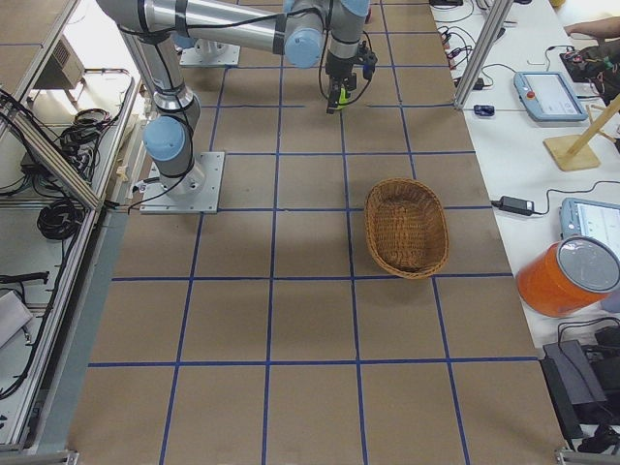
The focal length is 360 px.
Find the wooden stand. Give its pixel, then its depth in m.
(577, 151), 1.363 m
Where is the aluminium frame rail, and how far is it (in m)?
(14, 122), 1.427 m
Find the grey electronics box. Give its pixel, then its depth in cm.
(65, 70), 220.8 cm
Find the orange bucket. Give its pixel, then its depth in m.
(573, 274), 0.921 m
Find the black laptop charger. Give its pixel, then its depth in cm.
(523, 206), 124.5 cm
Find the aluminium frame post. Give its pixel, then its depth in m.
(495, 20), 1.101 m
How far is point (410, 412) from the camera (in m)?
0.888
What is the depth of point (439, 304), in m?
1.020
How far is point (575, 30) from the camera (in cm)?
196.1
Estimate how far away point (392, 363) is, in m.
0.944
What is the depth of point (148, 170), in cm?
125.7
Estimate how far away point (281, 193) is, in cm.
121.8
